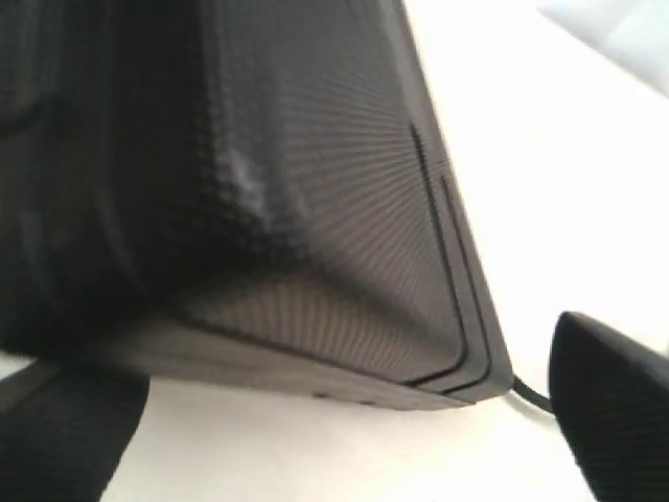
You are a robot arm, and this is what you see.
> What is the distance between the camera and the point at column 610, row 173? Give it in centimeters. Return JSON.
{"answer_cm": 40.1}
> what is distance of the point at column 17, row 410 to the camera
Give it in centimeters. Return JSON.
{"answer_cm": 7.3}
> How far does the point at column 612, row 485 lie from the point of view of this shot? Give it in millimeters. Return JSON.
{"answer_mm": 92}
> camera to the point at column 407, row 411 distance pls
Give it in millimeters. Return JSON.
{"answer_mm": 258}
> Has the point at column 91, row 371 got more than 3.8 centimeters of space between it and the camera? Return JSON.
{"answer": true}
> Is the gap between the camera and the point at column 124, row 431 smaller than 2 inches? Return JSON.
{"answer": false}
